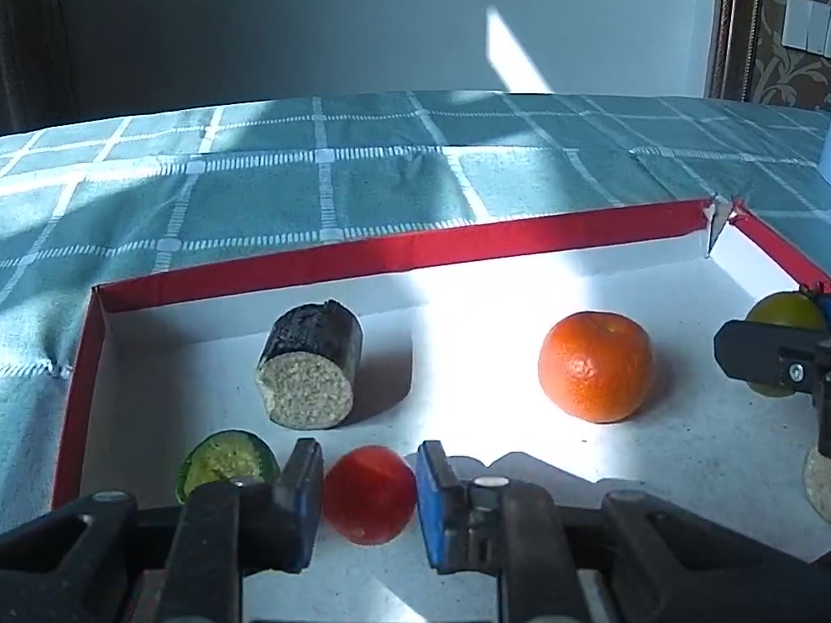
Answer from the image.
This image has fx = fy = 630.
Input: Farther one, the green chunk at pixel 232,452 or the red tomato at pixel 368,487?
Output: green chunk
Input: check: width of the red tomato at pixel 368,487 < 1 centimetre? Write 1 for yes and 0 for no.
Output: 0
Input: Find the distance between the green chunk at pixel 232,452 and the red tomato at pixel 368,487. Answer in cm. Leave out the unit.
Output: 5
